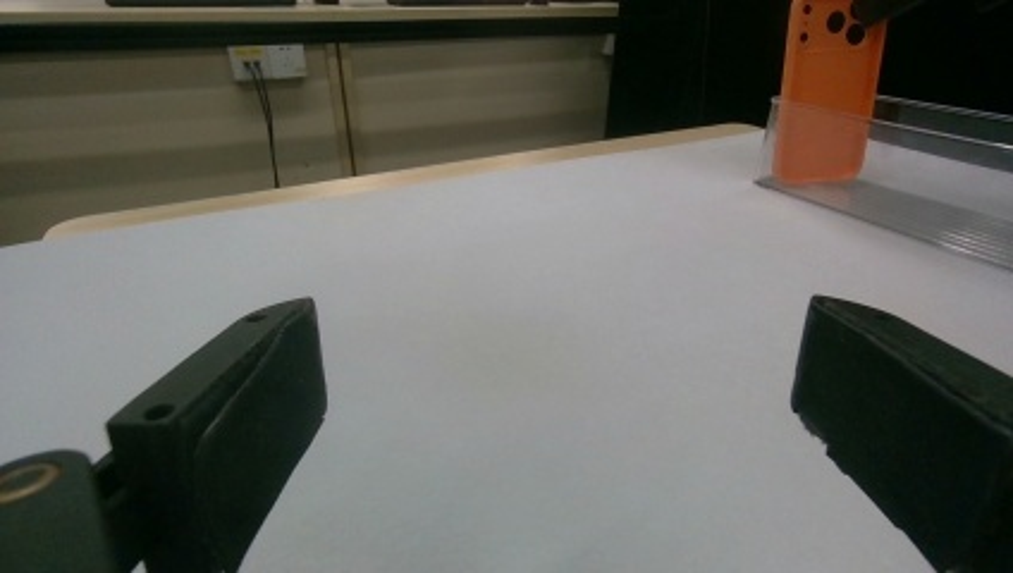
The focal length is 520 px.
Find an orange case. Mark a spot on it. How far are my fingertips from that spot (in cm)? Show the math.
Where the fingertips would meet: pixel (554, 316), depth ~ 11.2 cm
Orange case: pixel (835, 48), depth ~ 41.1 cm
Forward = object depth - fingertip depth = 41.1 - 11.2 = 29.9 cm
Right of the fingertips ~ 25.4 cm
Down from the fingertips ~ -19.7 cm
Total distance = sqrt(forward**2 + right**2 + down**2) = sqrt(29.9**2 + 25.4**2 + (-19.7)**2) = 43.9 cm
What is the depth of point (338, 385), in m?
0.224
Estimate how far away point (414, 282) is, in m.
0.297
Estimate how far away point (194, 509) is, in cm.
6.1
